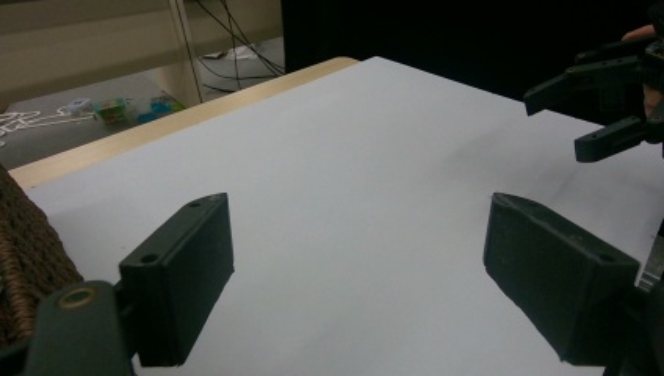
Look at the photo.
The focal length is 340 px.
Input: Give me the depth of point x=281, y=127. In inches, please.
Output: approx. 18.3 inches
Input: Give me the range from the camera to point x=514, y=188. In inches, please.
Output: approx. 14.4 inches
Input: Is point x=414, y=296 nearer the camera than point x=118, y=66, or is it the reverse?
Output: point x=414, y=296
